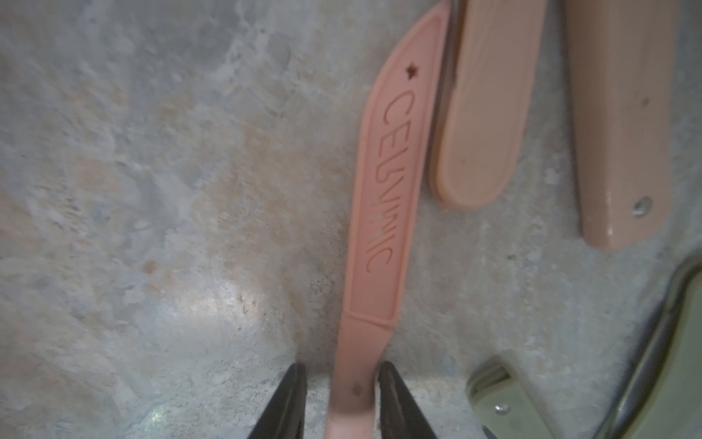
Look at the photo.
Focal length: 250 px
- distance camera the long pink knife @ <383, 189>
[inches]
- I'd say 2.9 in.
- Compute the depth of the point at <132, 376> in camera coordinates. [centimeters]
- 9.5 cm.
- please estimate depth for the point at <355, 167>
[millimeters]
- 76 mm, roughly.
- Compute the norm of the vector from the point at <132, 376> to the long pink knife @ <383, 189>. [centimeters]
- Around 11.6 cm, point to point.
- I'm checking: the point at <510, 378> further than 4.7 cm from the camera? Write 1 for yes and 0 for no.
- 1
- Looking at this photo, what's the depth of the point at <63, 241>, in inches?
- Maybe 3.2 in.
